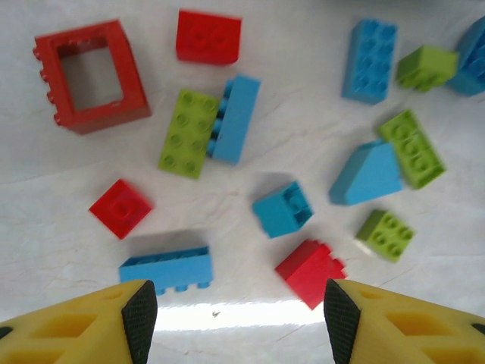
Question: Printed on a clear overhead transparency and flipped over, which side of the blue bar would the green block at pixel (411, 148) show up on, right or left?
(A) right
(B) left
Answer: (B) left

Question: If the green block at pixel (411, 148) slid into the blue bar, which way would the blue bar get knocked from the camera's view, left or right?
(A) right
(B) left
Answer: (B) left

